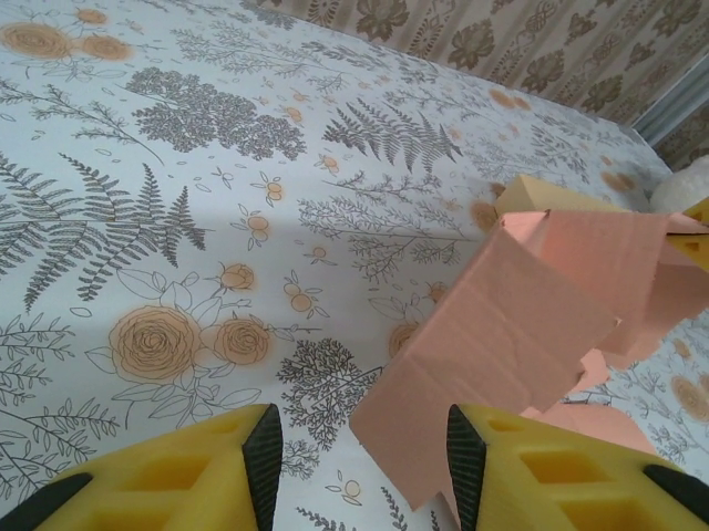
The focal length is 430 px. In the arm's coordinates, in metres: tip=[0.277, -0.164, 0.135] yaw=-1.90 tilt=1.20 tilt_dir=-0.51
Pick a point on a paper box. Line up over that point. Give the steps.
Paper box: pixel (557, 287)
Going straight down, the gripper lands at: (245, 523)
Gap right in the image ≈ 0.049 m
Gap up in the image ≈ 0.039 m
Image right, in the arm's axes = (cos(yaw), sin(yaw)) = (cos(-1.90), sin(-1.90)) = (-0.323, -0.946)
Image up, in the arm's axes = (-sin(yaw), cos(yaw)) = (0.946, -0.323)
Move = gap right × image right + gap up × image up = 0.049 × (-0.323, -0.946) + 0.039 × (0.946, -0.323) = (0.021, -0.059) m
Target = tip + move = (0.277, -0.164) + (0.021, -0.059) = (0.298, -0.223) m
Length of the move = √(0.021² + (-0.059)²) = 0.063 m
Lined up to begin with (within 0.02 m)? 0.063 ≥ 0.02, so no
